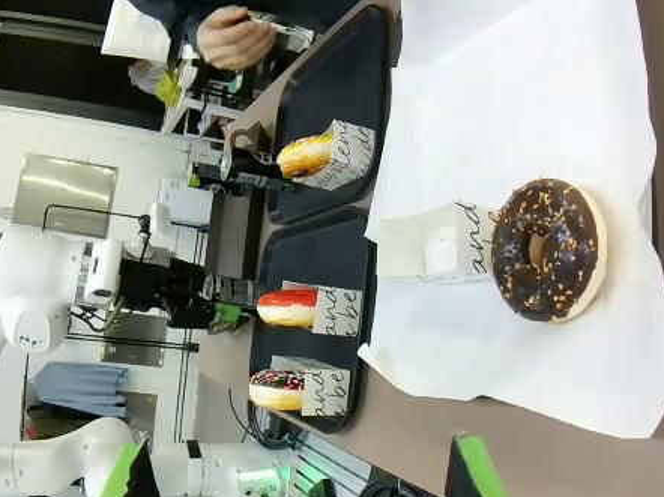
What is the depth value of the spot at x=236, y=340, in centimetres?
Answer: about 90 cm
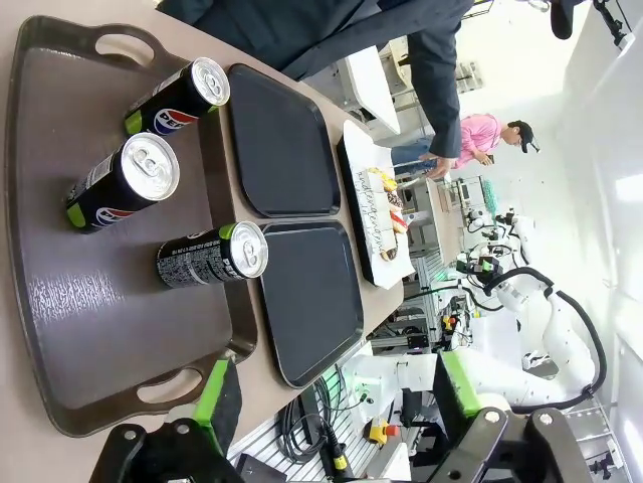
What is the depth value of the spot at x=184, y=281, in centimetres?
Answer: about 34 cm
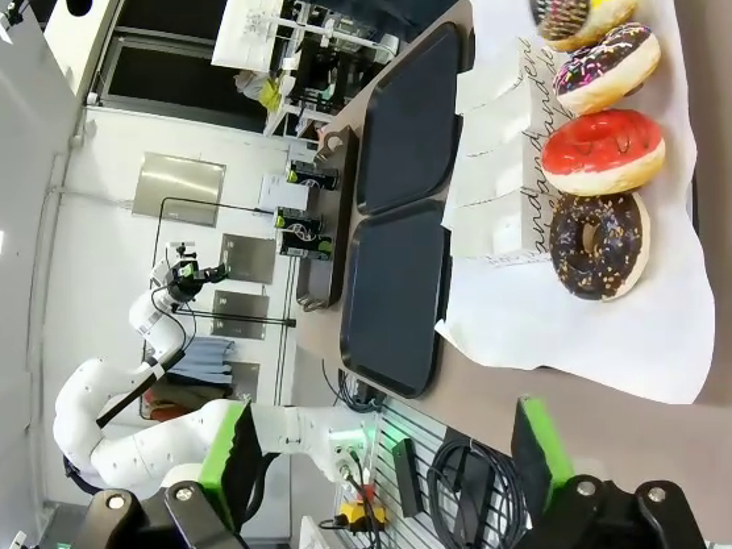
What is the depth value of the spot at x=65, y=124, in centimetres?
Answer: about 342 cm
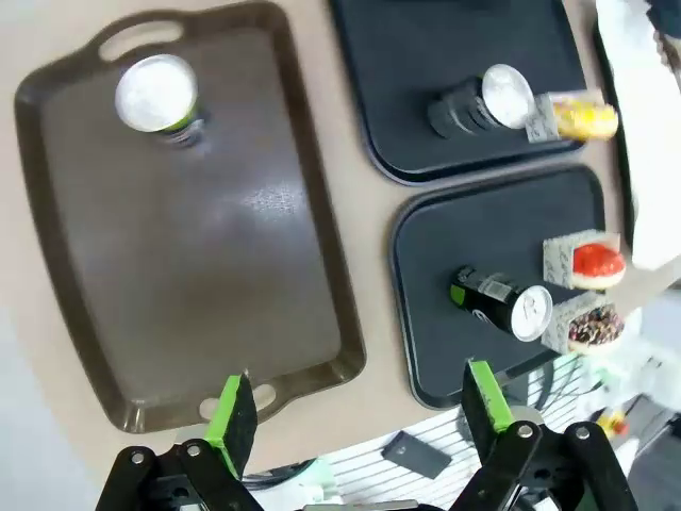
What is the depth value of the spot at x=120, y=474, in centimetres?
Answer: about 8 cm
